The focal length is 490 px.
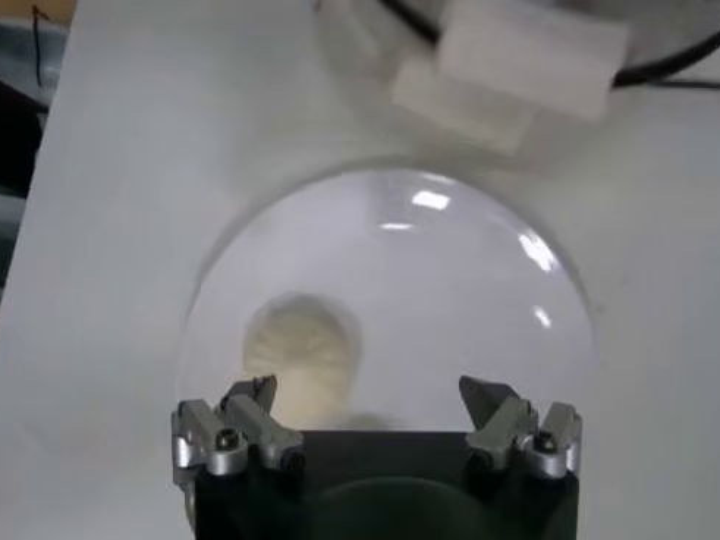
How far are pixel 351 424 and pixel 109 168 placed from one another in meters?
0.278

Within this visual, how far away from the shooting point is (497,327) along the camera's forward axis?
0.393m

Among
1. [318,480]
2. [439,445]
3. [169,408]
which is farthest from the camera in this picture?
[169,408]

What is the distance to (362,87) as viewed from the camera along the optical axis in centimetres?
41.7

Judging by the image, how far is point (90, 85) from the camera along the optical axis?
1.282 feet

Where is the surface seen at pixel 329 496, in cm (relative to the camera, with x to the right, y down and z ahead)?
(-0.9, 6.3, 13.4)

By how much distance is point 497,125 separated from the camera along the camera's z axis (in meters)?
0.277

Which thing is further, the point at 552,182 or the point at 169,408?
the point at 552,182

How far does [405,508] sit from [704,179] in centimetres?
45.2

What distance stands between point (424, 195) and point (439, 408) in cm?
16.7

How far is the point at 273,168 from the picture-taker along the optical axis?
0.397 m

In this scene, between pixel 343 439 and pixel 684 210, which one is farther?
pixel 684 210

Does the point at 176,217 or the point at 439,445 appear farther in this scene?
the point at 176,217

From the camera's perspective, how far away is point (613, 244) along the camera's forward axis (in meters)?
0.420

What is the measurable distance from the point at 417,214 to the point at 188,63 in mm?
229

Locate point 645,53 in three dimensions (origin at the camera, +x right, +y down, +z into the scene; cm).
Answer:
(14.2, -10.7, 24.5)

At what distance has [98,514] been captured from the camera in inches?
13.46

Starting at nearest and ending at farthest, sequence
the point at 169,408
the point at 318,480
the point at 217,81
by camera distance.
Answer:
the point at 318,480
the point at 169,408
the point at 217,81

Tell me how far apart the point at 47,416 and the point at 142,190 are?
0.601 feet

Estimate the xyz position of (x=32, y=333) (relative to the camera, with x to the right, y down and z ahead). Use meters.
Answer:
(-0.245, 0.048, 0.355)

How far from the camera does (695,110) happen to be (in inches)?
17.69

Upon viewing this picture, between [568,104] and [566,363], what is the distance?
235 mm

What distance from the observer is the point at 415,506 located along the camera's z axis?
0.425ft
